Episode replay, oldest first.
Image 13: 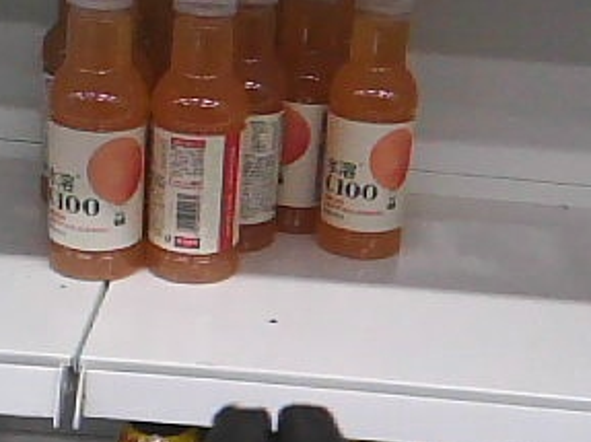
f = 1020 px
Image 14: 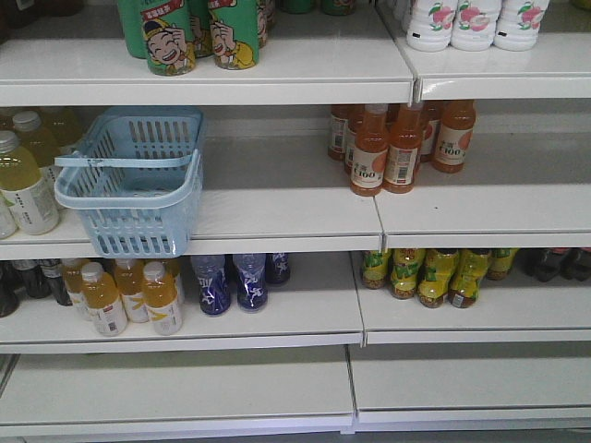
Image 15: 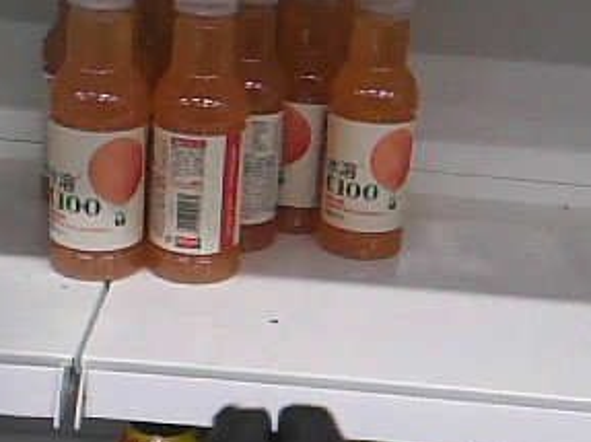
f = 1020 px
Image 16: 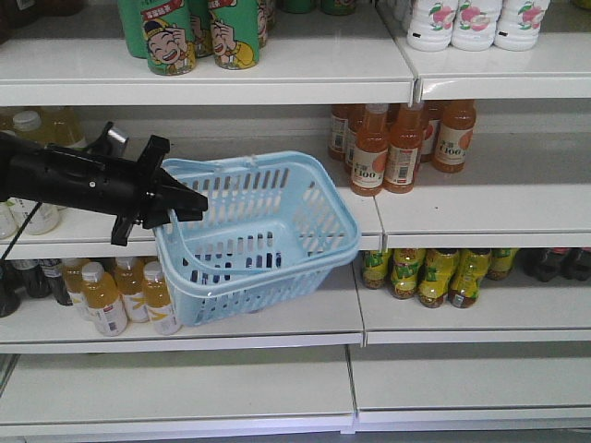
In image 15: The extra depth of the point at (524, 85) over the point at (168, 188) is 21.0 centimeters.
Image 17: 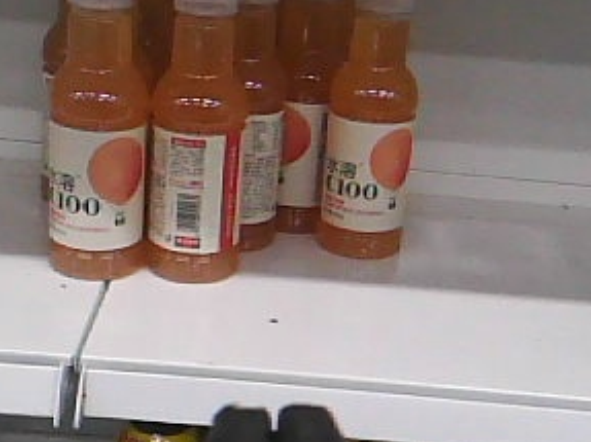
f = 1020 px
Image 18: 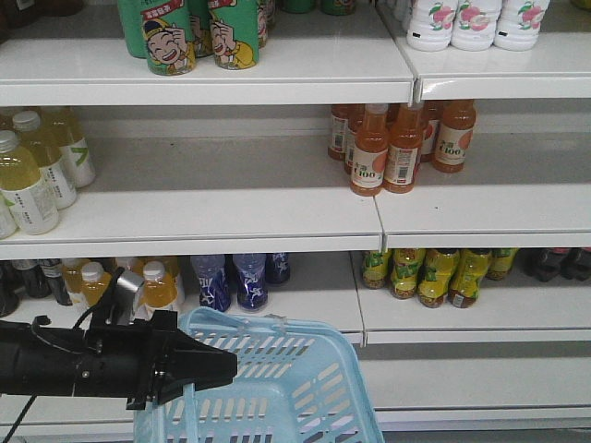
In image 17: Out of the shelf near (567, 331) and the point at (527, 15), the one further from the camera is the point at (527, 15).
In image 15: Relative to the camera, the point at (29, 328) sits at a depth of 60.8 centimeters.
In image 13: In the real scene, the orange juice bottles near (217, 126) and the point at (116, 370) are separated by 16.9 centimeters, point to point.
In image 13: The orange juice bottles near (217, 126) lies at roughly 64.6 centimeters from the camera.
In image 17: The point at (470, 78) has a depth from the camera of 86.9 centimeters.
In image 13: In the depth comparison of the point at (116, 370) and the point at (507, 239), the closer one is the point at (116, 370).
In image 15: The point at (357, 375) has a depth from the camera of 59.3 centimeters.
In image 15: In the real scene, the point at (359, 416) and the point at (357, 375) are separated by 2.4 centimeters, point to point.
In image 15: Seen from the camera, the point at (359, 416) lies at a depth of 58.4 centimeters.
